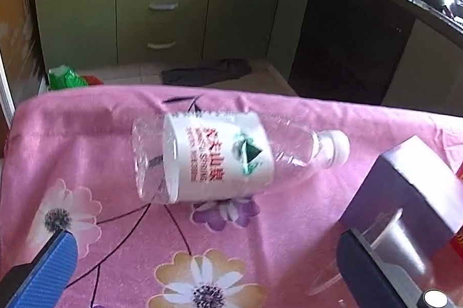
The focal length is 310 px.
the purple box at pixel [408, 176]–the white bottle at pixel [190, 158] distance: 6 inches
